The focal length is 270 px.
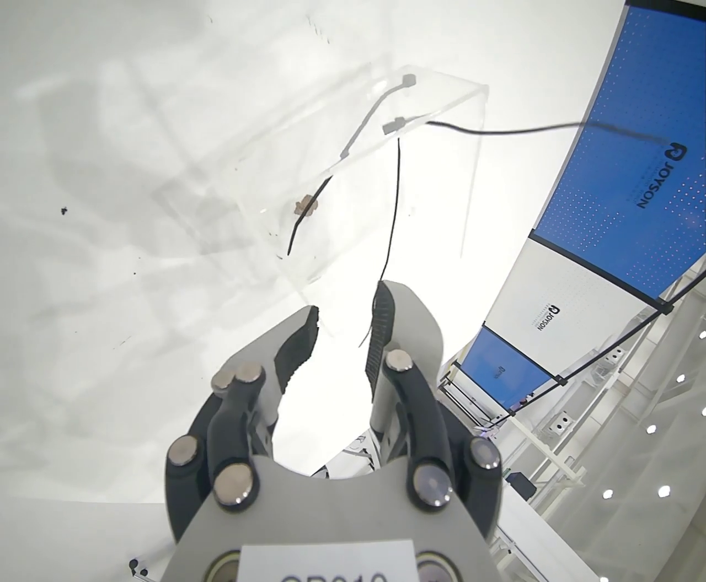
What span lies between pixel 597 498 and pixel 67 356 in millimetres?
6406

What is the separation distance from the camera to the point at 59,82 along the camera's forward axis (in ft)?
0.224

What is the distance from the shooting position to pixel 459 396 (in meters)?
4.858

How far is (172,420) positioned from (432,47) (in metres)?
0.276

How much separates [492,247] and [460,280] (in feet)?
0.205

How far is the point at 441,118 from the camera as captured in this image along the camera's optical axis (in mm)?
168

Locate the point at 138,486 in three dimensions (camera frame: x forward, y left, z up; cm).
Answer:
(20.4, 16.9, -16.8)

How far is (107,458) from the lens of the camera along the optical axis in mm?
167

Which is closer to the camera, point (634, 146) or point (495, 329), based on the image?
point (634, 146)

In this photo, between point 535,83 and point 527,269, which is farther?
point 527,269

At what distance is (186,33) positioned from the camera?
7.9cm

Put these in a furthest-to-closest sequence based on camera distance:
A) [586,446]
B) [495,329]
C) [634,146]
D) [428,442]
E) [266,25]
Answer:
[586,446] → [495,329] → [634,146] → [266,25] → [428,442]

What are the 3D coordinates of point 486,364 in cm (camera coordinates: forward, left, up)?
(368.1, -188.7, -118.5)

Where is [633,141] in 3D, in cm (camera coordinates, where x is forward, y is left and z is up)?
(132.9, -151.3, 72.5)

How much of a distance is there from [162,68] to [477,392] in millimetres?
5065

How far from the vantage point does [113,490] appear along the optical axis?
7.42 inches

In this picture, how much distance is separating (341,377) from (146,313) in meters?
0.238

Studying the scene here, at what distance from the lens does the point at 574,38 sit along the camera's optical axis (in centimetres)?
19.4

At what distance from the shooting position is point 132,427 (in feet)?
0.541

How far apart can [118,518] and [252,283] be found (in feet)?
0.856

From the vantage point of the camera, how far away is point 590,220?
5.668 ft

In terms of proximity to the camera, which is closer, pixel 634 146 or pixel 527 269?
pixel 634 146

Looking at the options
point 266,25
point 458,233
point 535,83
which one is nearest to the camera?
point 266,25
